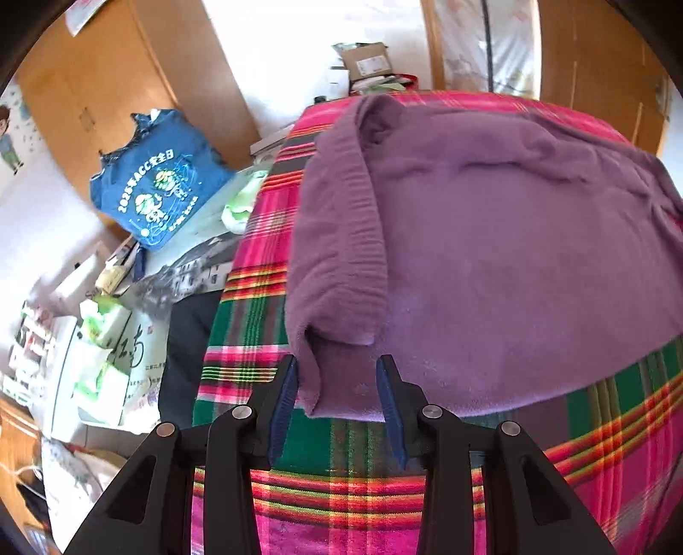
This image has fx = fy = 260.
closer one? the point at (506, 181) / the point at (434, 454)
Answer: The point at (434, 454)
Along the camera's viewing axis, how much farther is the point at (290, 82) than the point at (211, 190)?
Answer: 42.9 cm
How far is the point at (333, 67) to the point at (506, 181)?
Answer: 117.0 cm
For this photo, is the point at (275, 115) or the point at (403, 459) closer to the camera?
Answer: The point at (403, 459)
If I'm looking through this camera, how far away is the point at (333, 67)?
Answer: 86.7 cm
Say how far the point at (275, 115) is from the point at (403, 459).
Answer: 148.0 cm
